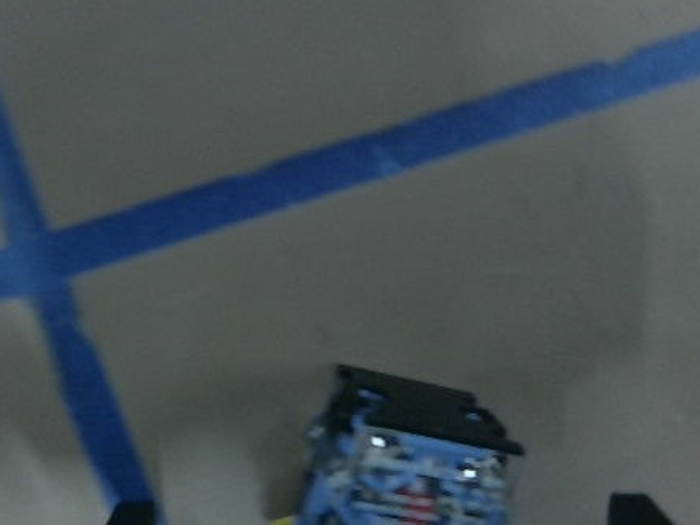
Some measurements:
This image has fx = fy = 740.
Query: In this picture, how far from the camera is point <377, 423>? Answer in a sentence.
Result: It's about 130mm away.
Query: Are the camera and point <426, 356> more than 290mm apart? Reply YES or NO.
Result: NO
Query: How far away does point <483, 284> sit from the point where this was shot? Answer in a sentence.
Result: It's roughly 163mm from the lens.
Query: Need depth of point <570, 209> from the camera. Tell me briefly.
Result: Close to 162mm.
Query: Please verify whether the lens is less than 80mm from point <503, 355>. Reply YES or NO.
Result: NO
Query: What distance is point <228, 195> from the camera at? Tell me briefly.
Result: 148mm or so.
